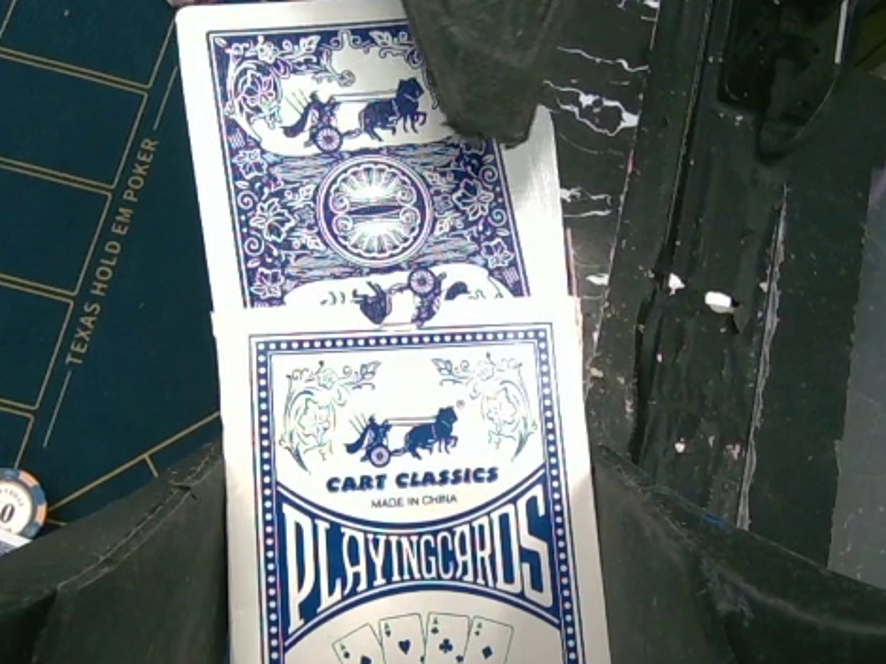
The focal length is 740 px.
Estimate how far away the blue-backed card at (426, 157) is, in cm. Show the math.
Physical size ≈ 6.8 cm
Opposite edges: (194, 173), (554, 149)
Size in pixels = √((554 - 194)² + (173 - 149)²) = 361 px
Distance = focal length · physical size / size in pixels = 740 · 6.8 / 361 = 13.9 cm
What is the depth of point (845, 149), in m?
0.467
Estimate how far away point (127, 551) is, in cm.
8.5
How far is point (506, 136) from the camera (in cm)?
12.5
